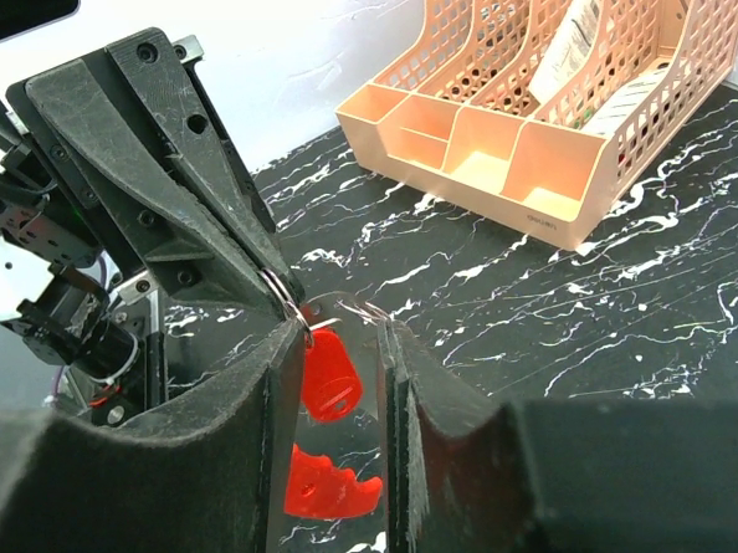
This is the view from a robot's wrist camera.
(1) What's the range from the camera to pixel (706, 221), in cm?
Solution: roughly 43.6 centimeters
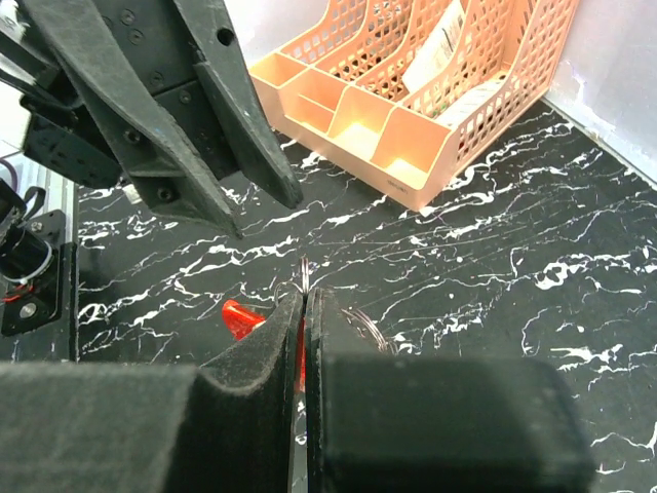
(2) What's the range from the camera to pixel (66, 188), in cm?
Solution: roughly 63.6 centimeters
